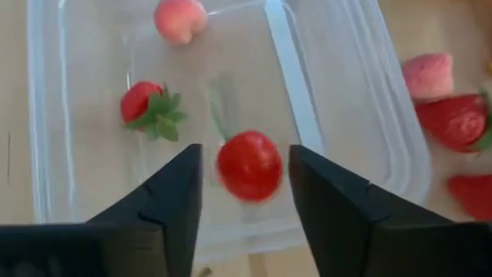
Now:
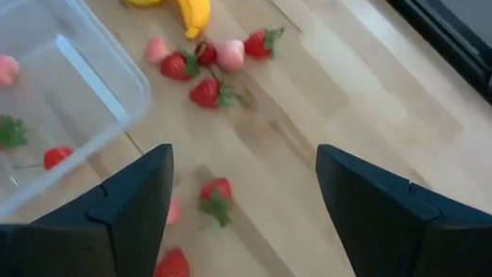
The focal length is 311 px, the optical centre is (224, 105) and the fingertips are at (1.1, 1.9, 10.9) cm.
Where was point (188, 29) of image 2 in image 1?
out of view
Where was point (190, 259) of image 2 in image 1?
out of view
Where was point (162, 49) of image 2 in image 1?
[446, 79]
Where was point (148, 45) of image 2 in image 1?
[417, 60]
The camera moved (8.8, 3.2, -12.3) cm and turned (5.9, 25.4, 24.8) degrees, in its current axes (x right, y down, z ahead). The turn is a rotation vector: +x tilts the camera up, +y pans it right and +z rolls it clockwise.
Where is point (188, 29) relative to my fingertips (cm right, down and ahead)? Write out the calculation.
Match in image 1: out of view, so can't triangulate
Depth by eye ≈ 34.0 cm
Right of the camera ≈ -3.8 cm
Down from the camera ≈ -8.4 cm
From the fingertips = (right, down, depth) - fingertips = (-3.8, -8.4, 34.0) - (1.1, 1.9, 10.9) = (-4.9, -10.3, 23.1) cm
Between the fingers? no
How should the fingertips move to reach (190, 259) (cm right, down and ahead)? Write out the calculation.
Match in image 1: out of view, so can't triangulate
Depth by eye ≈ 28.4 cm
Right of the camera = (x - centre x) × depth / focal length = (190 - 224) × 28.4 / 311 = -3.1 cm
Down from the camera = (y - centre y) × depth / focal length = (259 - 105) × 28.4 / 311 = 14.1 cm
From the fingertips = (right, down, depth) - fingertips = (-3.1, 14.1, 28.4) - (1.1, 1.9, 10.9) = (-4.2, 12.2, 17.5) cm
Between the fingers? no
